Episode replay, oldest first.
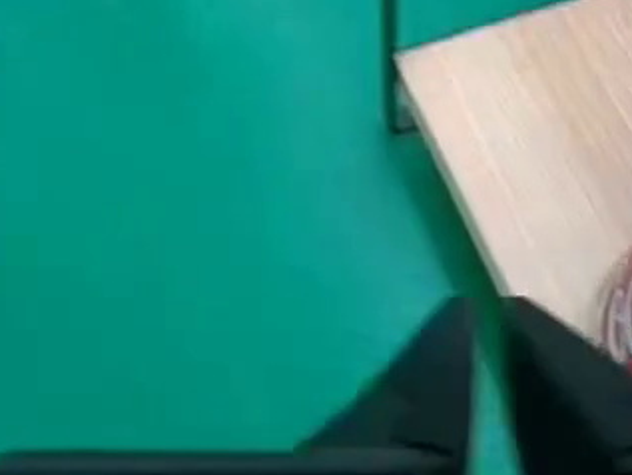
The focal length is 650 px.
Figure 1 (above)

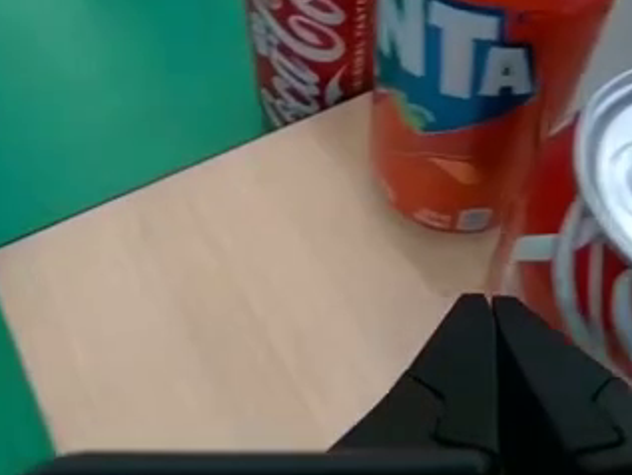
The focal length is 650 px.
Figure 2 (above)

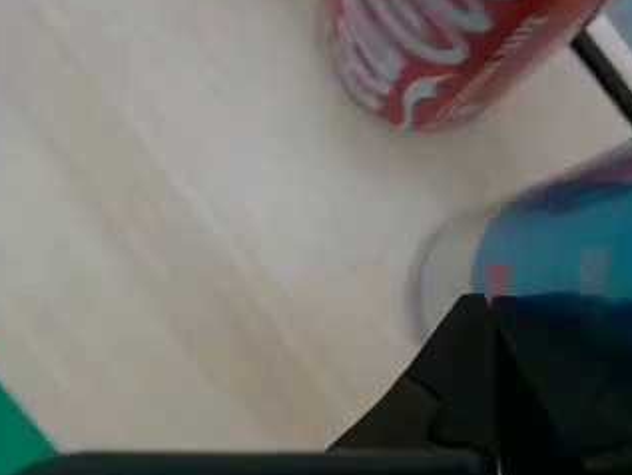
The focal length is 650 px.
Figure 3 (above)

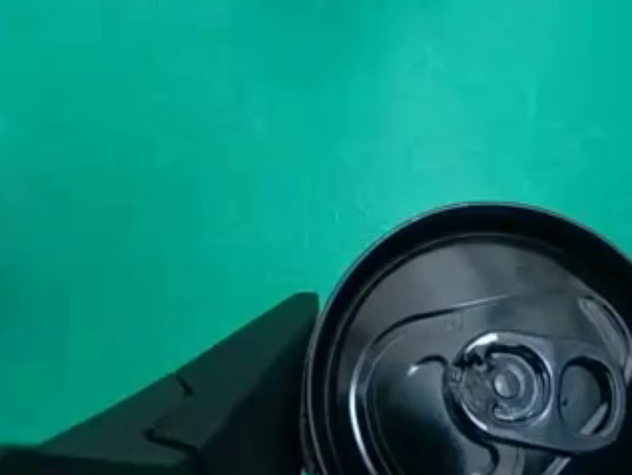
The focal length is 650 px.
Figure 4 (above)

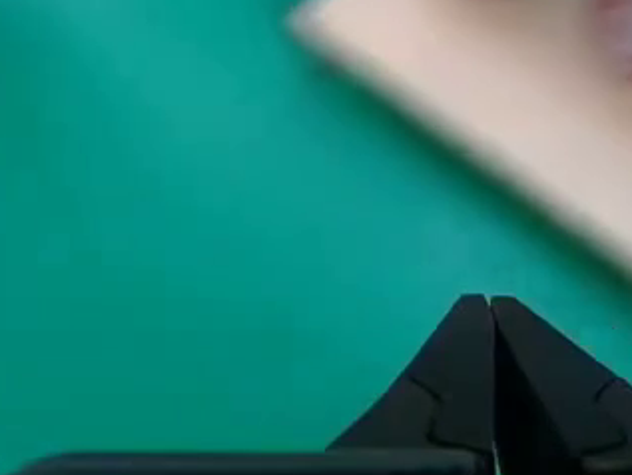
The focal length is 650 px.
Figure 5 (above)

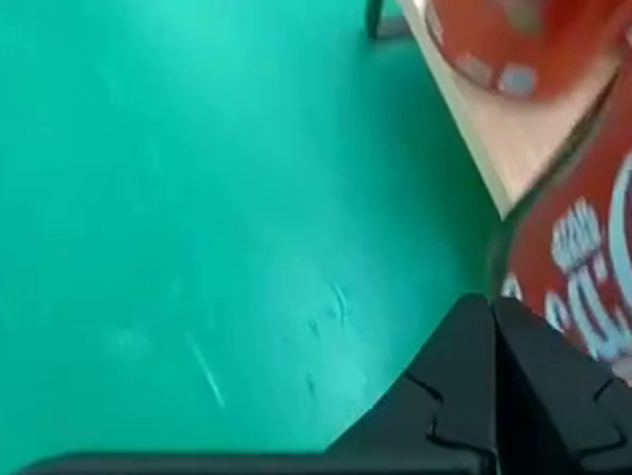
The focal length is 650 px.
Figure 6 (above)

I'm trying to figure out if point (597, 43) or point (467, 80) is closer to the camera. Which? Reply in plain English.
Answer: Going with point (597, 43).
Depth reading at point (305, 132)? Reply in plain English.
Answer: 262mm from the camera.
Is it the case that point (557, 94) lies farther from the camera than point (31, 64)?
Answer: no
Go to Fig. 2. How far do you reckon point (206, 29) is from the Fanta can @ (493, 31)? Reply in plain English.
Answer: Looks like 249mm.
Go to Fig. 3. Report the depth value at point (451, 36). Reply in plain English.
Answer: Point (451, 36) sits about 128mm away.
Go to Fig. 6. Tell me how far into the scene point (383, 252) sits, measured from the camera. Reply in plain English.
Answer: Maybe 242mm.
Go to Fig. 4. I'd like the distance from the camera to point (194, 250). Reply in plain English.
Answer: Looks like 302mm.
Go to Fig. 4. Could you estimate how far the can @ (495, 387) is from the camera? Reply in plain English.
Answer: 83mm.
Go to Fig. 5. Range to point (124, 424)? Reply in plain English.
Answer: 327mm.
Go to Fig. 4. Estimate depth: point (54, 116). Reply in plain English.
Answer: Roughly 338mm.
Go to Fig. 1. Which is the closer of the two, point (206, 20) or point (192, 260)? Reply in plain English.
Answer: That would be point (192, 260).
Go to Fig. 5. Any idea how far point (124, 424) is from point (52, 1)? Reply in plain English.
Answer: Close to 264mm.
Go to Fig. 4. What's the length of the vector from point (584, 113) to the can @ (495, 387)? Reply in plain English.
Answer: My estimate is 272mm.
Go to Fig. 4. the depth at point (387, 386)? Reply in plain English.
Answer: Roughly 88mm.
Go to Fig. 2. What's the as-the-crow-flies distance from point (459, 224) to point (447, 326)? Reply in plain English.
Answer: That's roughly 140mm.
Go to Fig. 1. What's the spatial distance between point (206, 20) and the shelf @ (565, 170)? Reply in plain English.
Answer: Around 190mm, point to point.
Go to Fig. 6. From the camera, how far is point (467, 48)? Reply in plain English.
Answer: 204mm from the camera.
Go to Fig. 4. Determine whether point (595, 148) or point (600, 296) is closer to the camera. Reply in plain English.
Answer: It's point (600, 296).
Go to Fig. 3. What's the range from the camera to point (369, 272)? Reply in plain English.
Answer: 196mm or so.
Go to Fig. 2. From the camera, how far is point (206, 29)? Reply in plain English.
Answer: 367mm, roughly.
